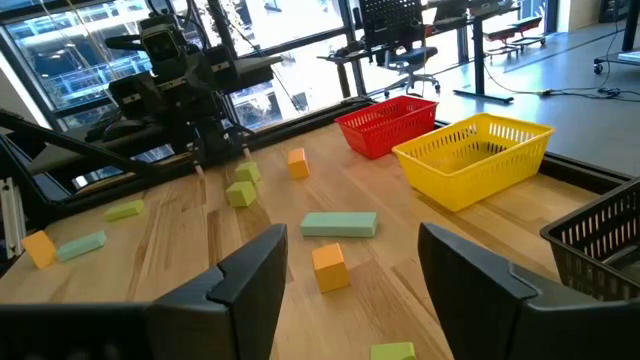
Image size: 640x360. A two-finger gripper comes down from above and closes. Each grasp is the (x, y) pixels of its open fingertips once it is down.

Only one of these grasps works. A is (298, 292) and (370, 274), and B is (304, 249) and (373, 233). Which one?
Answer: A

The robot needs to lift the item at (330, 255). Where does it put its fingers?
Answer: [[307, 280], [357, 266]]

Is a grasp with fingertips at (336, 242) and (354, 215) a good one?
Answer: Yes

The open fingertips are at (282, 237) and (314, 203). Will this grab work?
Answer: No

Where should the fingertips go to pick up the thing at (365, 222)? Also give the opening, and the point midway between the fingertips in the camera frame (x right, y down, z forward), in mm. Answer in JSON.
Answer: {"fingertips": [[325, 248], [357, 210]], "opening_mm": 75, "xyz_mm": [20, 55, 384]}

